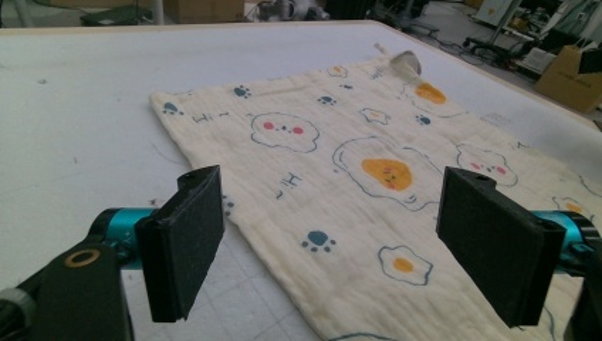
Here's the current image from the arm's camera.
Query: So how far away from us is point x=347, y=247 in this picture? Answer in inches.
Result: about 6.7 inches
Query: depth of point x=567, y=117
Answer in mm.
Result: about 398 millimetres
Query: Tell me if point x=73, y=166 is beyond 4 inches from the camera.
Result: yes
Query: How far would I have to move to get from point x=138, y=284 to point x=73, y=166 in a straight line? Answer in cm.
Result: about 9.9 centimetres
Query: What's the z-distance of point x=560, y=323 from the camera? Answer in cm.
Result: about 16.0 centimetres
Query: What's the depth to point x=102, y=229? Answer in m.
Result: about 0.074 metres
